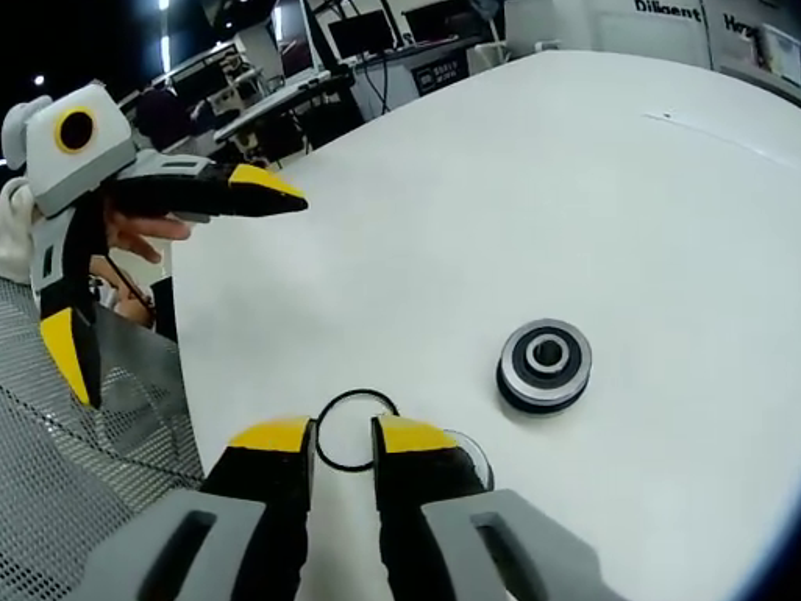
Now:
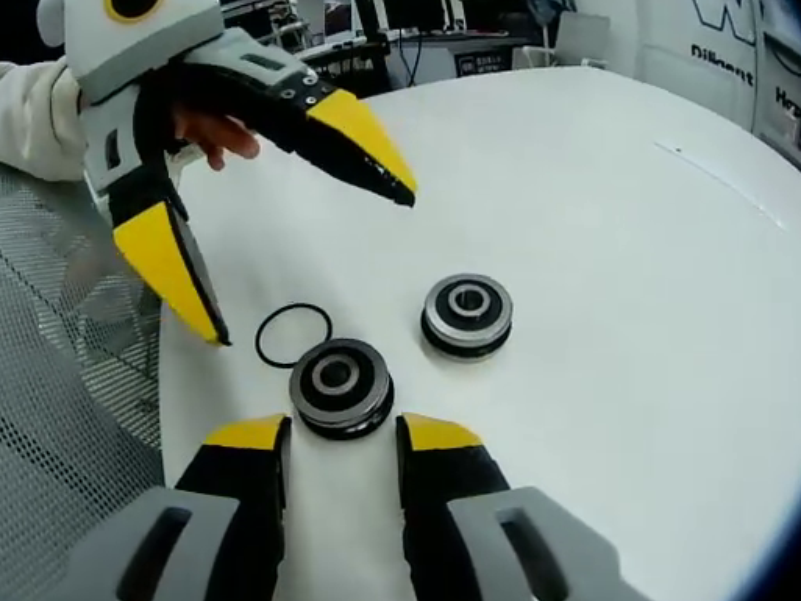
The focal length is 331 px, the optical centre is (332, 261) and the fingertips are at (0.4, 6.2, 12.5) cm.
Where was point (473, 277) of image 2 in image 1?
[543, 323]
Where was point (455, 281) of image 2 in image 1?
[527, 333]
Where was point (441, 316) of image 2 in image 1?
[520, 375]
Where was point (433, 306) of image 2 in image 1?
[510, 366]
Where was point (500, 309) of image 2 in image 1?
[580, 358]
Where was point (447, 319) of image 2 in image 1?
[527, 378]
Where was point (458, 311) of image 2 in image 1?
[537, 368]
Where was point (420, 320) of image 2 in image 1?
[497, 382]
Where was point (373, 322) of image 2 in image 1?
[440, 395]
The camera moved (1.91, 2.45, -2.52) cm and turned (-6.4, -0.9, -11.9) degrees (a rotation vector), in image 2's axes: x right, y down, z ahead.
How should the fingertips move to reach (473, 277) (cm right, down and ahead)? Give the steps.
Match in image 1: (543, 323)
Lens distortion: too large to triangulate
Depth by eye ≈ 15.3 cm
Right of the camera ≈ 7.0 cm
Down from the camera ≈ 0.8 cm
Offset = (right, down, depth) - fingertips = (7.0, 0.8, 15.3) - (0.4, 6.2, 12.5) = (6.6, -5.4, 2.8) cm
If I closed now, would that point be between the fingertips? no
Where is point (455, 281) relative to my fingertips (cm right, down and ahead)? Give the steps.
Match in image 1: (527, 333)
Lens distortion: too large to triangulate
Depth by eye ≈ 15.4 cm
Right of the camera ≈ 6.0 cm
Down from the camera ≈ 1.0 cm
Offset = (right, down, depth) - fingertips = (6.0, 1.0, 15.4) - (0.4, 6.2, 12.5) = (5.6, -5.2, 2.9) cm
If I closed now, would that point be between the fingertips? no
